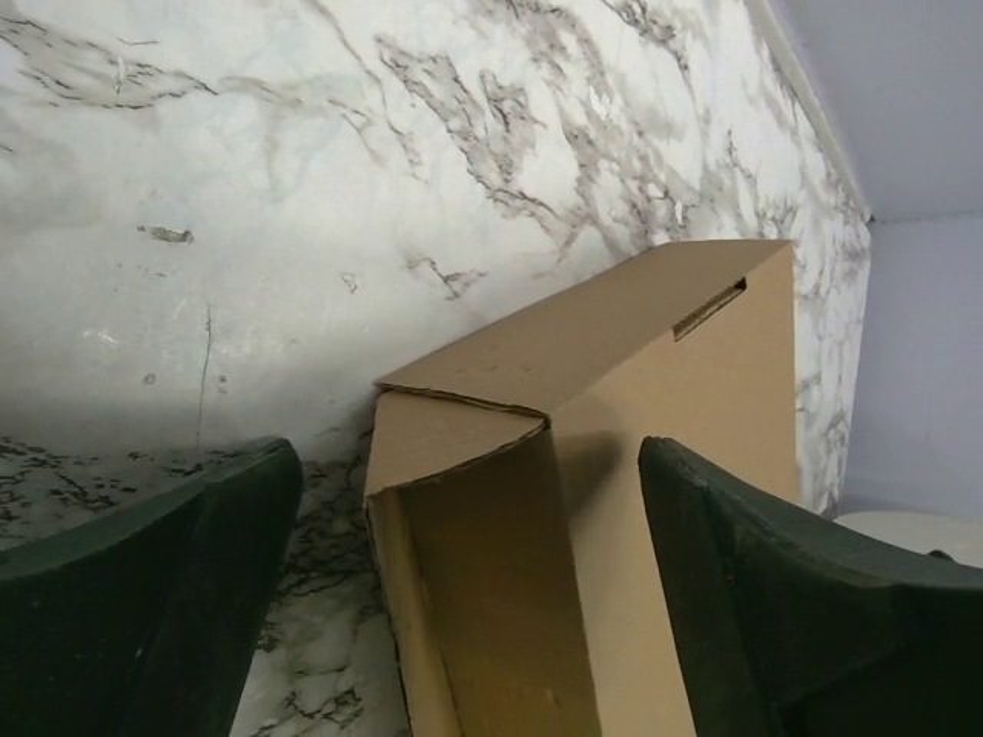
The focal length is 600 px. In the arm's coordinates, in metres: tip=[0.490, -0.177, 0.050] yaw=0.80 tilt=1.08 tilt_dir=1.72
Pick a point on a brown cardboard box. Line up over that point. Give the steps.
Brown cardboard box: at (503, 498)
Going straight down, the gripper lands at: (468, 451)
Error right in the image ≈ -0.004 m
Error up in the image ≈ -0.008 m
Image right, in the arm's axes = (cos(yaw), sin(yaw)) = (cos(0.80), sin(0.80)) = (0.697, 0.717)
Image up, in the arm's axes = (-sin(yaw), cos(yaw)) = (-0.717, 0.697)
Move = error right * image right + error up * image up = -0.004 * (0.697, 0.717) + (-0.008) * (-0.717, 0.697) = (0.003, -0.008) m
Goal = tip + move = (0.490, -0.177) + (0.003, -0.008) = (0.493, -0.185) m
Length of the move = sqrt(0.003^2 + (-0.008)^2) = 0.009 m
Lined up before moving (within 0.02 m)? 0.009 < 0.02, so yes
